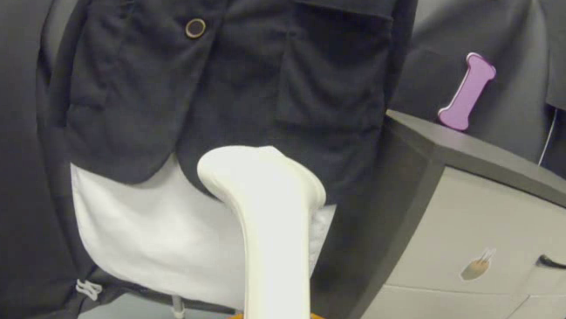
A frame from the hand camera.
Question: What is the depth value of the point at (369,212)?
[a] 20 in [b] 11 in
Answer: b

Question: Guess how far the white plastic garment steamer seen at (269,253) is from the lens.
[a] 3 in [b] 5 in
Answer: b

Question: Give the depth of the grey drawer cabinet seen at (482,253) relative to the camera.
[a] 9 in [b] 4 in
Answer: a

Question: At what distance from the camera does the point at (87,270) appear?
[a] 59 in [b] 40 in
Answer: b

Question: Is the black buttoned jacket seen at (238,45) nearer to the point the photo was taken from than the white shirt seen at (151,236)?
[a] No [b] Yes
Answer: b

Question: What's the range from the camera to the point at (219,249)?
[a] 6 in [b] 23 in [c] 3 in [d] 12 in
Answer: d

Question: How far is the white shirt seen at (151,236) away from the grey drawer cabinet seen at (482,253)?
[a] 15 in [b] 8 in [c] 4 in [d] 2 in
Answer: a

